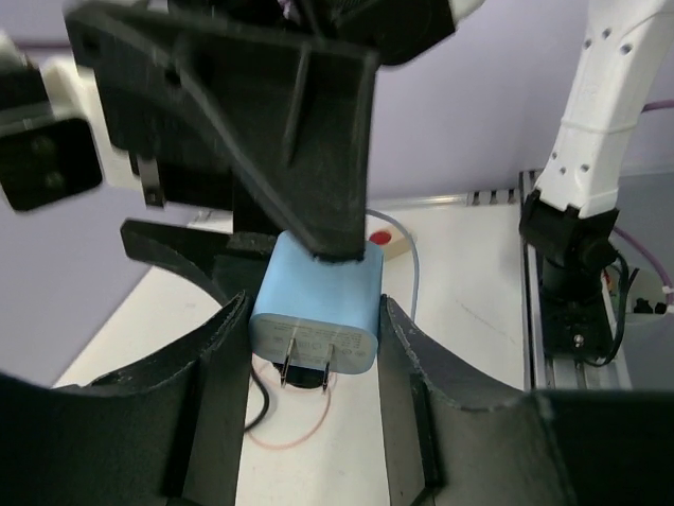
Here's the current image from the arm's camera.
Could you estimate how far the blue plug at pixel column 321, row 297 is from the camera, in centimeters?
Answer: Around 13.2 centimeters.
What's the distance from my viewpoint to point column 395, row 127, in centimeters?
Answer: 74.4 centimeters from the camera.
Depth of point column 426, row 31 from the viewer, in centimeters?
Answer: The camera is 22.7 centimeters from point column 426, row 31.
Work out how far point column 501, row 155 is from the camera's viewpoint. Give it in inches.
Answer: That's 28.7 inches.
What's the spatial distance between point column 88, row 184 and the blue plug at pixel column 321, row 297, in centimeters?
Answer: approx 14.4 centimeters
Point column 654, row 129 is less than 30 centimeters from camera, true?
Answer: No
